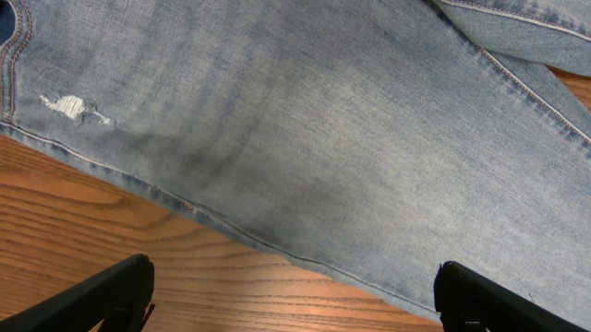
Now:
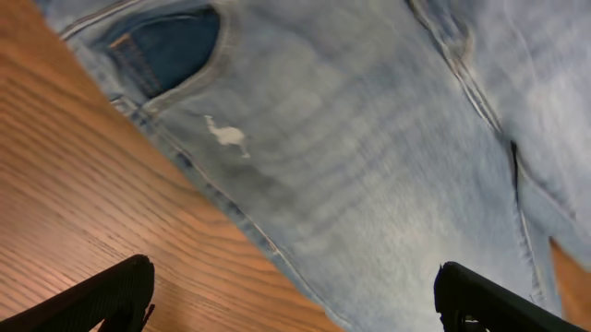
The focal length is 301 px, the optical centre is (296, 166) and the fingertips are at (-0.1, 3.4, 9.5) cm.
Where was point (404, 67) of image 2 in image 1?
out of view
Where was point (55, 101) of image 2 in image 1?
out of view
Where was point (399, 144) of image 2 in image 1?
[261, 38]
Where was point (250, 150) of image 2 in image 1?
[104, 113]
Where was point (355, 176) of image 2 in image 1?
[232, 96]
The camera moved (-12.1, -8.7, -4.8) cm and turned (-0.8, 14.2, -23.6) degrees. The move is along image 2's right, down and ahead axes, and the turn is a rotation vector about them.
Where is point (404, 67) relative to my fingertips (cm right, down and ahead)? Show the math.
Same point in image 1: out of view, so can't triangulate
Depth ≈ 23.4 cm
Right of the camera = (x - centre x) * depth / focal length = (404 - 296) * 23.4 / 301 = 8.4 cm
Down from the camera = (y - centre y) * depth / focal length = (67 - 166) * 23.4 / 301 = -7.7 cm
Offset = (right, down, depth) - fingertips = (8.4, -7.7, 23.4) - (-0.1, 3.4, 9.5) = (8.5, -11.1, 13.9) cm
Between the fingers? no
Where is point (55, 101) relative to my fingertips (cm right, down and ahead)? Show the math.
Same point in image 1: out of view, so can't triangulate
Depth ≈ 19.5 cm
Right of the camera ≈ -15.9 cm
Down from the camera ≈ -4.3 cm
Offset = (right, down, depth) - fingertips = (-15.9, -4.3, 19.5) - (-0.1, 3.4, 9.5) = (-15.8, -7.7, 10.0) cm
Between the fingers? no
